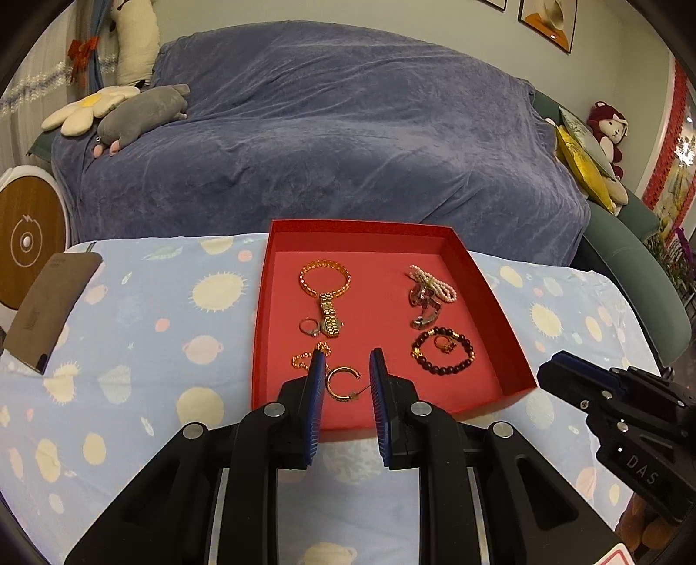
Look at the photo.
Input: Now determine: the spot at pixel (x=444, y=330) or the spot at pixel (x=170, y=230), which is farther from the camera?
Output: the spot at pixel (x=170, y=230)
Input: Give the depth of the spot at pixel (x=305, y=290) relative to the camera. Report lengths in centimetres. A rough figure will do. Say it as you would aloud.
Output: thirty centimetres
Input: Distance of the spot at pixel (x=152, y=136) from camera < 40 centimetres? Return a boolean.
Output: false
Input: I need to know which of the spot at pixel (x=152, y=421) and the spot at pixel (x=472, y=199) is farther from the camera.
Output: the spot at pixel (x=472, y=199)
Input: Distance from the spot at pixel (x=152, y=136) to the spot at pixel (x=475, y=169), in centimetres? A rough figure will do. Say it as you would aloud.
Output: one hundred twelve centimetres
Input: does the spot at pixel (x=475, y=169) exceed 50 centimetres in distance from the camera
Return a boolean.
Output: true
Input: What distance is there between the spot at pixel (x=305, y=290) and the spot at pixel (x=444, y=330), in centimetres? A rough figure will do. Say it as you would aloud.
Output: sixteen centimetres
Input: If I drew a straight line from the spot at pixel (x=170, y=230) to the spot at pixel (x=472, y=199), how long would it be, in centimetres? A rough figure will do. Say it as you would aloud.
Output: ninety-seven centimetres
